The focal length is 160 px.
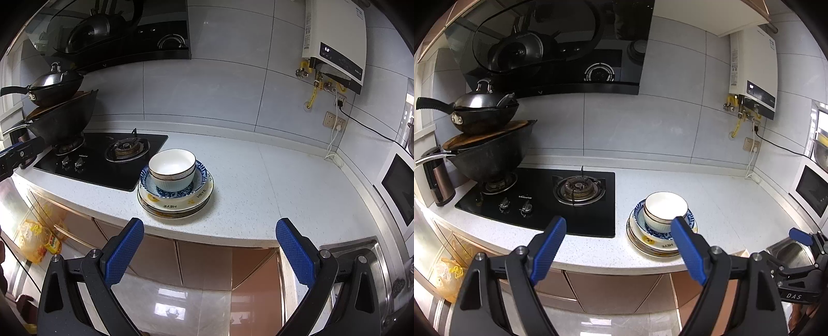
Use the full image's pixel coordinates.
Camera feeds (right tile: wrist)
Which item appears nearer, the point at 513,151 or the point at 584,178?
the point at 513,151

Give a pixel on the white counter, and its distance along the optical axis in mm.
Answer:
(725, 202), 620 mm

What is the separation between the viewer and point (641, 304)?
1.908ft

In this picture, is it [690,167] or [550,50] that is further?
[690,167]

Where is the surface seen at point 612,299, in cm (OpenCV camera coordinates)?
(-3.0, 52.4, 51.3)

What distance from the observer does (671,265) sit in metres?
0.35

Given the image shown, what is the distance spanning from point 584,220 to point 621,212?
0.436ft

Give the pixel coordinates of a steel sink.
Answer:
[789, 253]

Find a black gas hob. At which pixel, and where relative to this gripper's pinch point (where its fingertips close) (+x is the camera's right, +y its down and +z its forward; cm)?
[538,199], offset (-30.7, 6.2, 41.6)

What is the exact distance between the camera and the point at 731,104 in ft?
2.15

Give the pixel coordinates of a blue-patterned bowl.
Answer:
[690,219]

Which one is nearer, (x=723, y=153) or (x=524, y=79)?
(x=524, y=79)

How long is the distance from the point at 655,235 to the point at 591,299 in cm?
46.1

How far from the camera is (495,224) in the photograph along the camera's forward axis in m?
0.40

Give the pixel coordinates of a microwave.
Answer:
(812, 191)

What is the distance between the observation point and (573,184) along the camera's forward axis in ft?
2.05

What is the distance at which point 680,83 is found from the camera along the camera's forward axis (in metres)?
0.65

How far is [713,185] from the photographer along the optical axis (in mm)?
752

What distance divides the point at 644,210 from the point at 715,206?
40.4cm

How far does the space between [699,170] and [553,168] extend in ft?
2.69

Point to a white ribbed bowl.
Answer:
[665, 212]

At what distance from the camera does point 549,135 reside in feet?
2.51

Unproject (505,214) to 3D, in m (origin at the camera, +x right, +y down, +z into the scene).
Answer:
(-0.405, 0.142, 0.446)
